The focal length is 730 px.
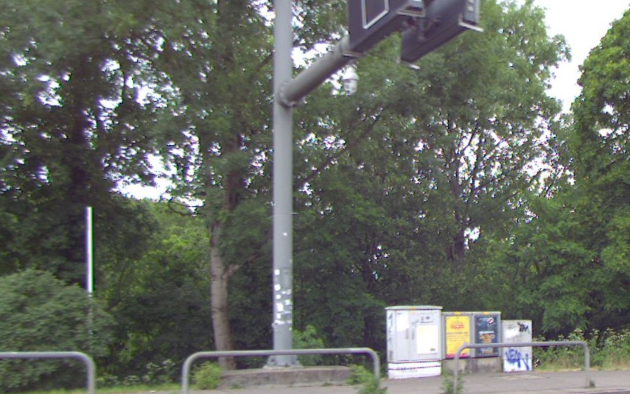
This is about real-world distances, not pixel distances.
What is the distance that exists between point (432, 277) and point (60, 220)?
1294 centimetres

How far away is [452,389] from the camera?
11781 millimetres

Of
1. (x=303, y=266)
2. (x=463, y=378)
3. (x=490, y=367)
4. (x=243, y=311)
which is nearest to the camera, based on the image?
(x=463, y=378)

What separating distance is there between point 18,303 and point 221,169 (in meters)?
4.80

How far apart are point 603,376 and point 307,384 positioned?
5852 mm

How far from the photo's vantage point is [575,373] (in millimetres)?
13980

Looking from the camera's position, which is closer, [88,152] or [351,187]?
[88,152]

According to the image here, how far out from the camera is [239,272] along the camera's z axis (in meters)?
27.9

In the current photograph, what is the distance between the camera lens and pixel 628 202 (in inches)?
868

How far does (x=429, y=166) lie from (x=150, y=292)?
1517 centimetres

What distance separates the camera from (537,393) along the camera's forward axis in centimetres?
1191

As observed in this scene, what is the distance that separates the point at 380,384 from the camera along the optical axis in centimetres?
1137

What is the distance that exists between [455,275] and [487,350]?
12786mm

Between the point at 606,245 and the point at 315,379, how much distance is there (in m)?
12.0

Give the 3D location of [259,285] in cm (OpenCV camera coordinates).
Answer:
(-203, 325, 2806)

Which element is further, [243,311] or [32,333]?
[243,311]

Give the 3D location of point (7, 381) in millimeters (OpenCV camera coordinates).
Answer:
(-5249, 3119, 13372)

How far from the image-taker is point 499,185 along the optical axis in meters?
34.2

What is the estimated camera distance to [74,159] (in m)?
24.5

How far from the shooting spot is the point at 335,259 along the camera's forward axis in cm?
2841

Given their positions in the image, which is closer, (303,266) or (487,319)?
(487,319)

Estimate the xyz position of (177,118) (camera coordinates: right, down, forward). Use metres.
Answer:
(-2.78, -1.51, 16.16)

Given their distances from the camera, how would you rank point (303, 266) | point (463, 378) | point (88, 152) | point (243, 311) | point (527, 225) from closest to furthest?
1. point (463, 378)
2. point (88, 152)
3. point (527, 225)
4. point (243, 311)
5. point (303, 266)
